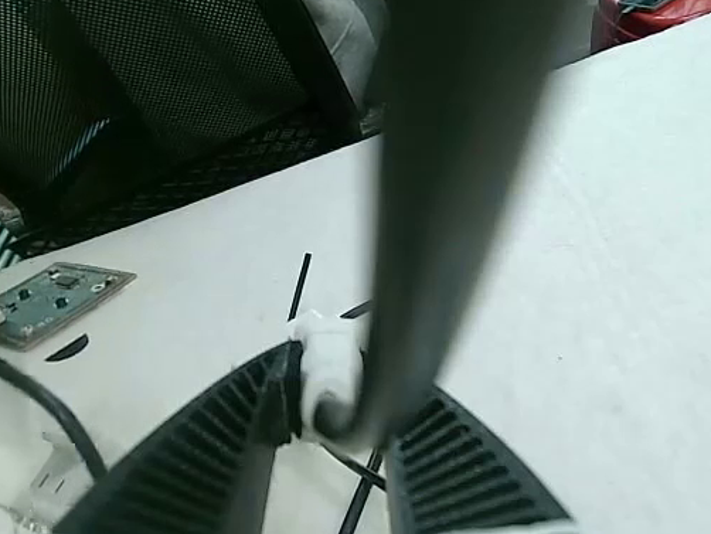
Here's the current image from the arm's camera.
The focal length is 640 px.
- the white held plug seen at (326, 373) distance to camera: 0.12 m.
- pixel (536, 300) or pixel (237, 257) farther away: Pixel (237, 257).
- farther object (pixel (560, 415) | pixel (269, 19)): Pixel (269, 19).
